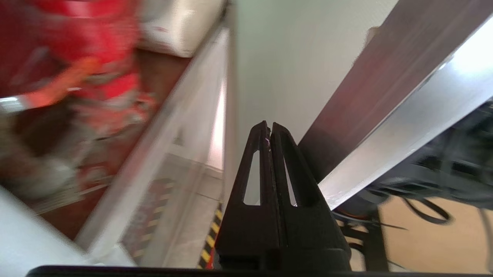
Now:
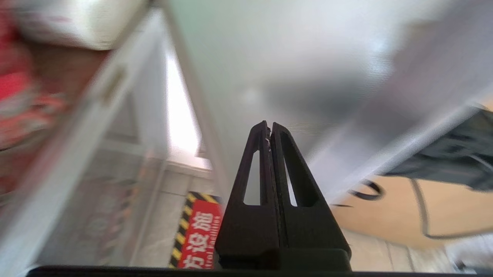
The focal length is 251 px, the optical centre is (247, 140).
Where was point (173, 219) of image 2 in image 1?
[206, 221]
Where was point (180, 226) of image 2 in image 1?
[211, 229]
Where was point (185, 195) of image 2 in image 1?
[218, 200]
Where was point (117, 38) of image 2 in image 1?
[196, 47]
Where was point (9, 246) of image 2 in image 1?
[109, 223]
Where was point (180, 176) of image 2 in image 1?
[215, 181]
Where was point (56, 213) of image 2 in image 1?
[138, 200]
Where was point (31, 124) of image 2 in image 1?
[130, 118]
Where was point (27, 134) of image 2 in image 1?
[125, 127]
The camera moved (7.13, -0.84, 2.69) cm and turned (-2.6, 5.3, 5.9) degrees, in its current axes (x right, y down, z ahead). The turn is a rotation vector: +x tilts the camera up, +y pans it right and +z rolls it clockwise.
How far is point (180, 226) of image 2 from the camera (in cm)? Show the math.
In image 1: (211, 229)
Lens distortion: small
Without the rotation = (211, 229) rotated by (2.6, -5.3, -5.9) degrees = (197, 222)
Shift in x = 197 − 180 = 17 px
Pixels from centre = 197 − 247 = -50 px
Depth = (focal length × move right − pixels from centre × move ahead) ÷ shift = (251 × 7.13 − (-50) × 2.69) ÷ 17 = (1789.63 − (-134.5)) ÷ 17 = 1924.13 ÷ 17 = 113.2 cm
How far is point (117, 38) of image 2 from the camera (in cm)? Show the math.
In image 1: (196, 47)
Lens distortion: small
Without the rotation = (196, 47) rotated by (2.6, -5.3, -5.9) degrees = (160, 39)
Shift in x = 160 − 117 = 43 px
Pixels from centre = 160 − 247 = -87 px
Depth = (focal length × move right − pixels from centre × move ahead) ÷ shift = (251 × 7.13 − (-87) × 2.69) ÷ 43 = (1789.63 − (-234.03)) ÷ 43 = 2023.66 ÷ 43 = 47.1 cm
